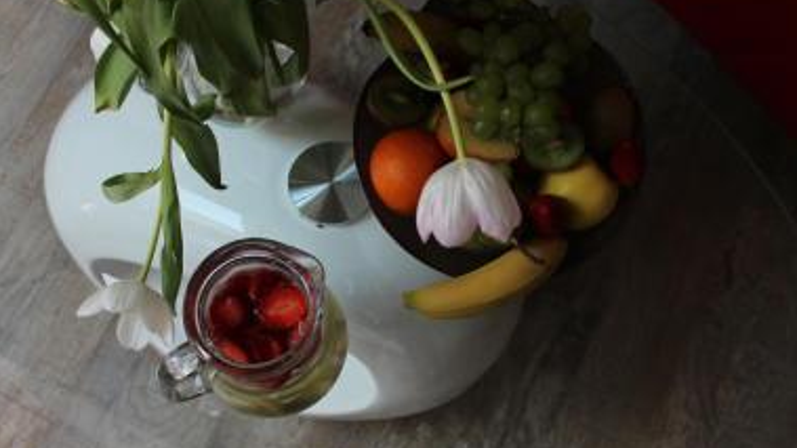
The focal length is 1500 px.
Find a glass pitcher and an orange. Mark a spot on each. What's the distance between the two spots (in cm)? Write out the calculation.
Glass pitcher: pixel (257, 331), depth ~ 129.9 cm
Orange: pixel (404, 167), depth ~ 133.4 cm
Gap across the image ~ 19.3 cm
Depth gap = 133.4 - 129.9 = 3.5 cm
Total distance = sqrt(gap across the image**2 + depth gap**2) = sqrt(19.3**2 + 3.5**2) = 19.6 cm
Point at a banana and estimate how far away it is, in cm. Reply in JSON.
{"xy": [488, 282], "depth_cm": 135.7}
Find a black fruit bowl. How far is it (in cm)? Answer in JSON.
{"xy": [409, 224], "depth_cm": 137.1}
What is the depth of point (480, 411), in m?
1.50
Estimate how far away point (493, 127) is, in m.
1.29
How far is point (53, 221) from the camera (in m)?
1.60
